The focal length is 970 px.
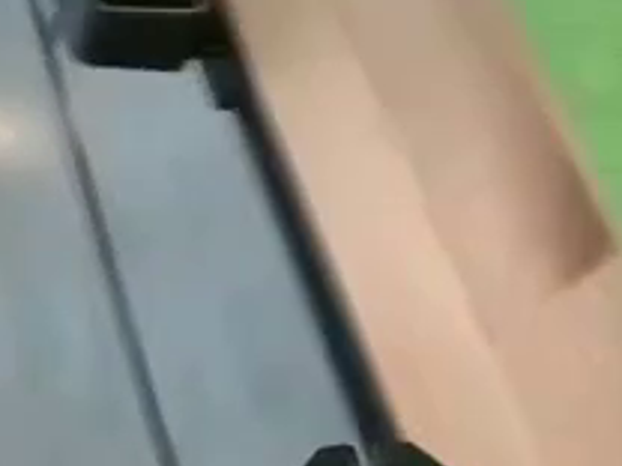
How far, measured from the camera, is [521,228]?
24.3 centimetres

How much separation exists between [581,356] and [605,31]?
0.074m

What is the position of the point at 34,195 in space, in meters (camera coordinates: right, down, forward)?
(-0.755, -0.099, 2.624)

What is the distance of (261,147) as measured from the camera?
33.4 cm

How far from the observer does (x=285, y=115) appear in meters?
0.323

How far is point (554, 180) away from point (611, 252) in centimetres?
2.3

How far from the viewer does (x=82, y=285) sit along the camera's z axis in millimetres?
2403

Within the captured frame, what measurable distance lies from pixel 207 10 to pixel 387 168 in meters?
0.102

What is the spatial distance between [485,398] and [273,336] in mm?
1516

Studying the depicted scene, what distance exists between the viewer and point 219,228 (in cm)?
190.0

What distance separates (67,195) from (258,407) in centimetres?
94.5

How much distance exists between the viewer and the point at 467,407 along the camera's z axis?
0.852ft

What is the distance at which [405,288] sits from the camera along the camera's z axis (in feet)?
0.913

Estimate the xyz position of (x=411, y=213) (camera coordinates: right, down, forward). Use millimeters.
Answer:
(28, -5, 275)

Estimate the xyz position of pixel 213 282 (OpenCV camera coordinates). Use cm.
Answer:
(-19.4, 10.1, 191.6)

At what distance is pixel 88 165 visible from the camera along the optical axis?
7.779 feet

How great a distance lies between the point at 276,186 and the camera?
32.8 centimetres
